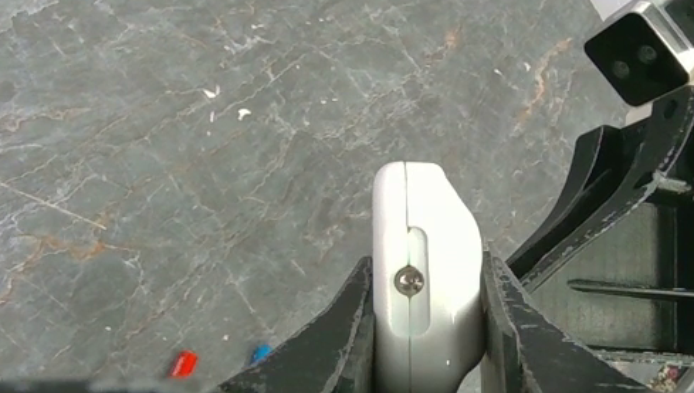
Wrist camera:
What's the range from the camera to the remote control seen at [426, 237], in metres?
0.109 m
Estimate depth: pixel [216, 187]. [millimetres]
411 mm
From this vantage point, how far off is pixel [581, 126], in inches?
24.2 in
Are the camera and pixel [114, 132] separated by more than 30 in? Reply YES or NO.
NO
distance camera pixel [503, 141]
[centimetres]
55.0 cm
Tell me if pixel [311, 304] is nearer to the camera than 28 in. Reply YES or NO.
YES
